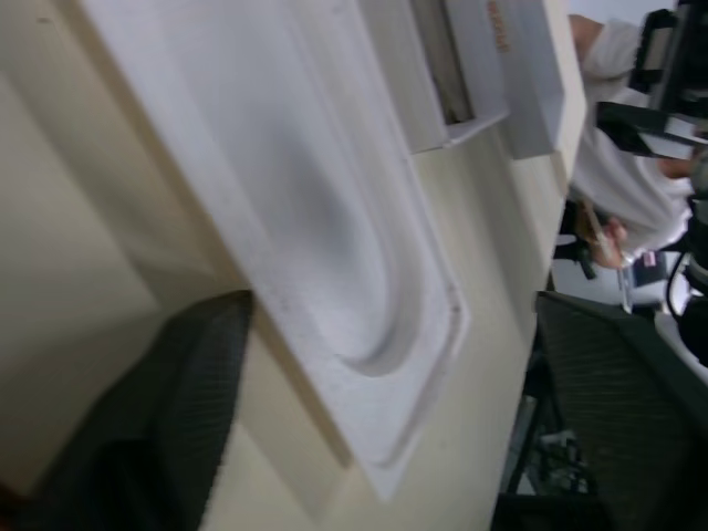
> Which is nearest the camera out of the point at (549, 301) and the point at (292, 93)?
the point at (549, 301)
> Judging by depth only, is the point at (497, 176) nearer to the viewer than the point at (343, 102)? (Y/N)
N
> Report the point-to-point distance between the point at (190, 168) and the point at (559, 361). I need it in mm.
approx. 88 mm
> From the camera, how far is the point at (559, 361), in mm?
approx. 90 mm
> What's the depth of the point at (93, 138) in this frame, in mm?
approx. 82 mm
